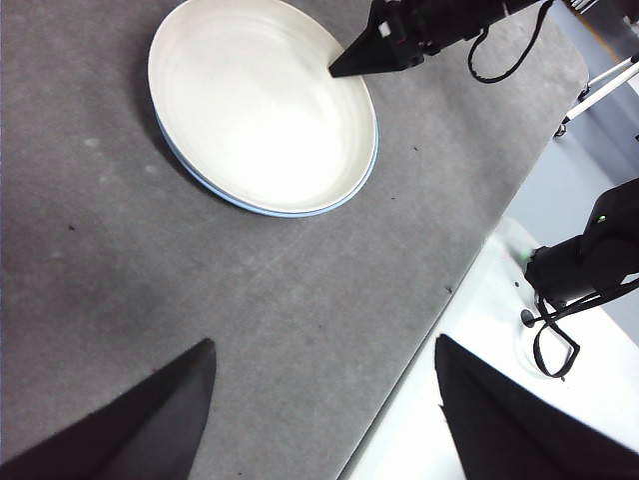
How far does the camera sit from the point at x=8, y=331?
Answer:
The camera is 26.7 cm from the point at x=8, y=331.
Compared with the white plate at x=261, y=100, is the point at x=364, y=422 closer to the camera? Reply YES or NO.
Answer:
YES
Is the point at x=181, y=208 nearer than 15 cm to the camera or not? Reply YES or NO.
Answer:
NO
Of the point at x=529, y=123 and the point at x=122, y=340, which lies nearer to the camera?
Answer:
The point at x=122, y=340.
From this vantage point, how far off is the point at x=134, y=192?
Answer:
The point at x=134, y=192 sits about 33.4 cm away.
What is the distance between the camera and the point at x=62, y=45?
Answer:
Its depth is about 34.9 cm.
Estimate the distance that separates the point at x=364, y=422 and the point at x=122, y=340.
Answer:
Around 18.9 cm, point to point.
